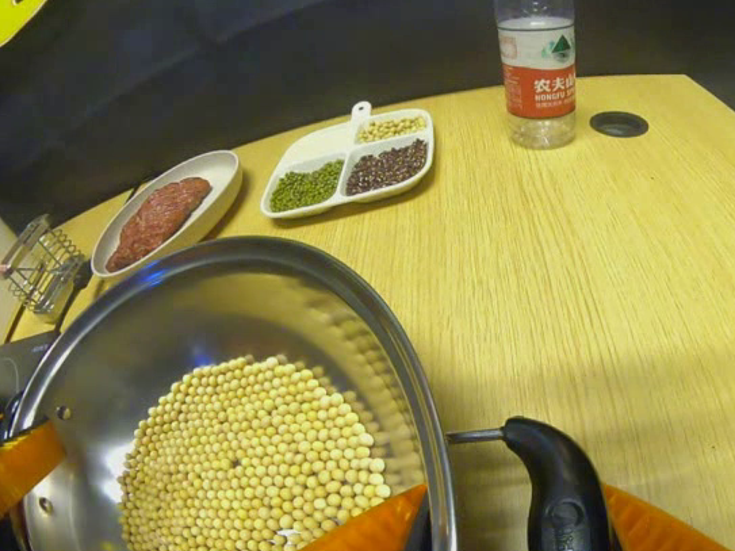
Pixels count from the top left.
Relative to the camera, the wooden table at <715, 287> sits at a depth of 19.0 cm.
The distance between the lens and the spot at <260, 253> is 21.2 cm.
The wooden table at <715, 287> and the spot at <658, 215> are 7.8 cm apart.
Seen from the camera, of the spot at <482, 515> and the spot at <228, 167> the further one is the spot at <228, 167>.
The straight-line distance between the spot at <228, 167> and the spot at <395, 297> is 33.2 cm.
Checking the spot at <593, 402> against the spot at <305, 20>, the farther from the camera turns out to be the spot at <305, 20>.
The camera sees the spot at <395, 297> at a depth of 27.6 cm.
